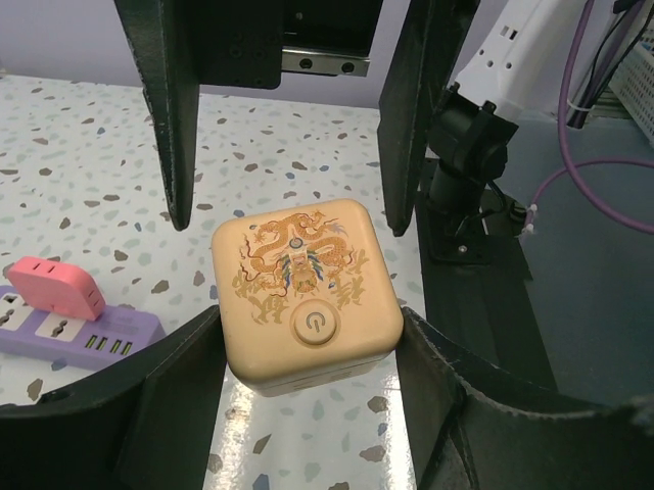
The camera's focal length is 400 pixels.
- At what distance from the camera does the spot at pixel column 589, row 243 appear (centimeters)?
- 48.8 cm.
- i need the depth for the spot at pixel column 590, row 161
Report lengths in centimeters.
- 59.9 cm.
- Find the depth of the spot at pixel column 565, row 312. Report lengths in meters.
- 0.413 m.
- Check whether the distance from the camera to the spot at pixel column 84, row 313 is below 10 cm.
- No.
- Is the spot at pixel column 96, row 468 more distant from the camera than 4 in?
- No.
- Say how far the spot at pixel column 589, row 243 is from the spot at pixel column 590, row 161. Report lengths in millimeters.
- 183 mm.
